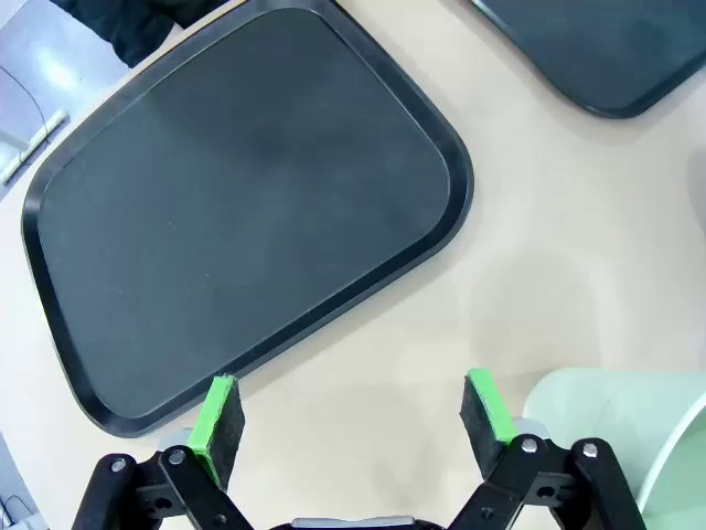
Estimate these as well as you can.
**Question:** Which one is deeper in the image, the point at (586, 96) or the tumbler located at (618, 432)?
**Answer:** It would be the point at (586, 96).

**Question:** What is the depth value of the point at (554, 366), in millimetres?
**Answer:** Close to 237 millimetres.

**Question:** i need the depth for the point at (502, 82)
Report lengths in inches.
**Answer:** I'd estimate 10.4 inches.

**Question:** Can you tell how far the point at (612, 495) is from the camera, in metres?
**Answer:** Close to 0.068 metres.

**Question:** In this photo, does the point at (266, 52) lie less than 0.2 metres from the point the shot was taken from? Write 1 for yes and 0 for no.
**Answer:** 0

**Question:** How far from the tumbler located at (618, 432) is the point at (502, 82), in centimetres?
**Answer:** They're about 25.2 centimetres apart.

